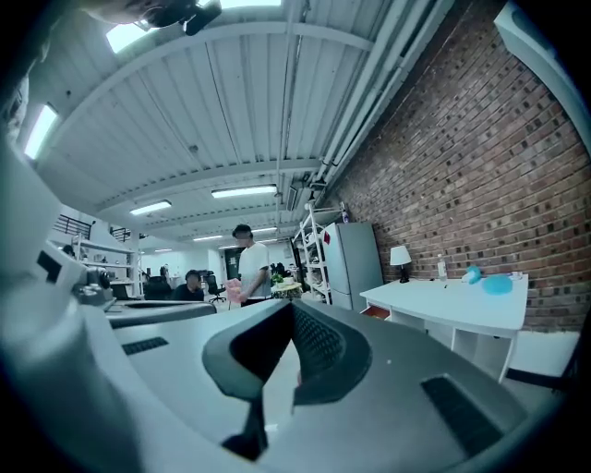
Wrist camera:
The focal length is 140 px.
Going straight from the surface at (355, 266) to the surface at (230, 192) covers 91.9in.
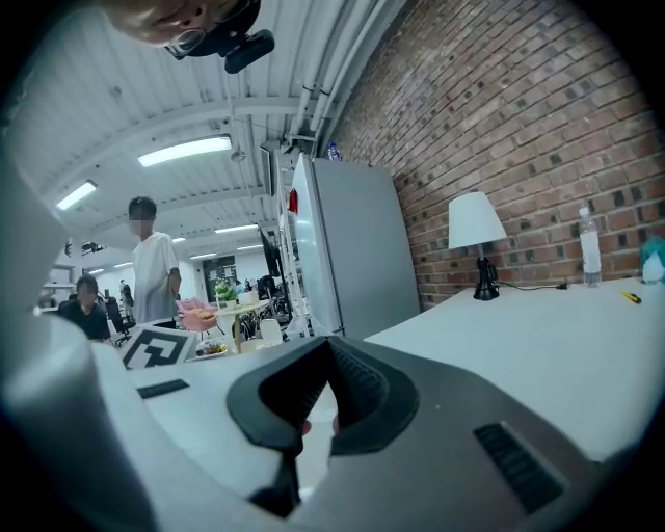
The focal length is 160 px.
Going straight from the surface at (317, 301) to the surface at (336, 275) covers 8.2in.
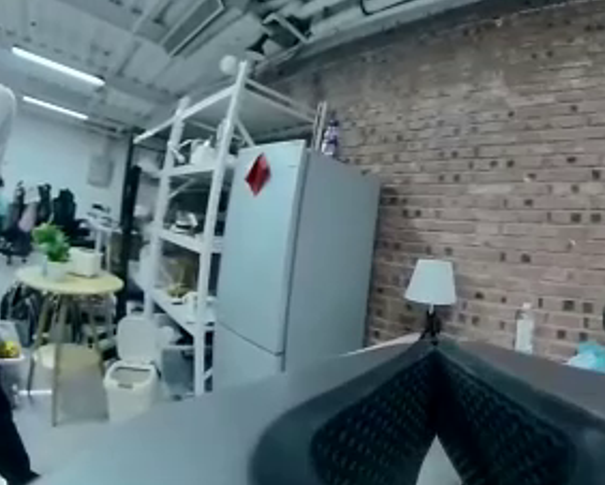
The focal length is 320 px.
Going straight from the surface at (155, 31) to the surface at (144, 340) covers 113.6in.
